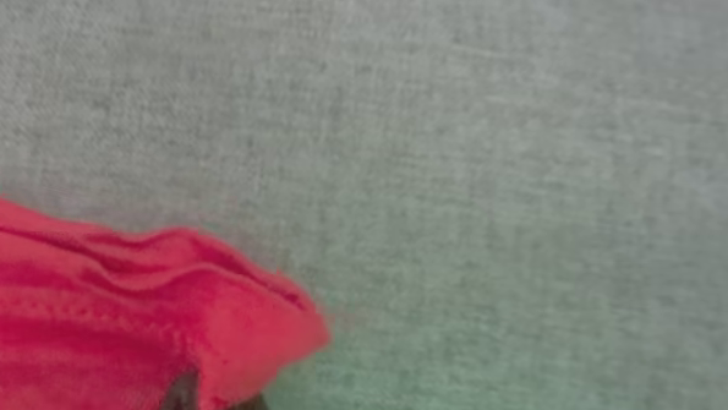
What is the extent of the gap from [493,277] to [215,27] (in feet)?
0.266

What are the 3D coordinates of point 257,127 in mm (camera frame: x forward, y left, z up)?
(134, 23, 17)

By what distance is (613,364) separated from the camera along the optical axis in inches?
5.42

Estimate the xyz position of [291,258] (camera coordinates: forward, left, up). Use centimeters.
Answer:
(12.6, 1.5, -1.1)

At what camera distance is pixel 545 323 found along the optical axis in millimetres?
136

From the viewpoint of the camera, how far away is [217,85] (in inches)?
5.28

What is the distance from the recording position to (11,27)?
4.98 inches

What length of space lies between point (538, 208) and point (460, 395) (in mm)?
44

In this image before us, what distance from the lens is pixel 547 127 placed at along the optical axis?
149 millimetres

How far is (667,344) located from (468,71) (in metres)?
0.071

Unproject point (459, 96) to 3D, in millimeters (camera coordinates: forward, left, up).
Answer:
(146, -20, 23)

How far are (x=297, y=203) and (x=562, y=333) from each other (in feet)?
0.199

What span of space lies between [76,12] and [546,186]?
0.364 ft

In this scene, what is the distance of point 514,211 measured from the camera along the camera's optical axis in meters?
0.142

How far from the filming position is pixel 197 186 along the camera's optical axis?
12.6 centimetres

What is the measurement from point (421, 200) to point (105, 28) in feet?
0.262

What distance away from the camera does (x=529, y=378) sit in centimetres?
13.2

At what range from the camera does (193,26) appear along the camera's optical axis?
0.447ft
